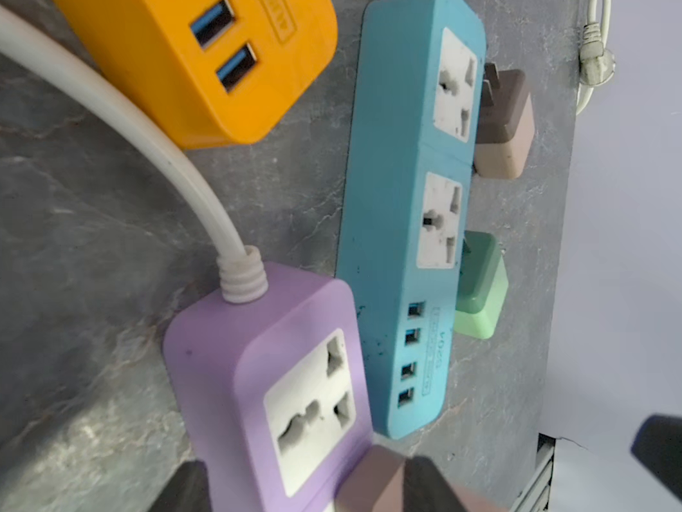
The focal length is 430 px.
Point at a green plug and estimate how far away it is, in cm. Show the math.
Position in the image: (485, 278)
Edges: (477, 337), (489, 234)
Size in pixels = sqrt((489 - 477)**2 + (337 - 234)**2) = 104 px
Physical size ~ 5.4 cm
Depth = focal length * physical size / size in pixels = 430 * 5.4 / 104 = 22.3 cm
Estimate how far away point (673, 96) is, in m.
0.440
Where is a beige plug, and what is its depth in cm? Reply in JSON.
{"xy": [506, 111], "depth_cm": 23.0}
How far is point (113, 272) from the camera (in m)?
0.109
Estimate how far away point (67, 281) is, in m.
0.101
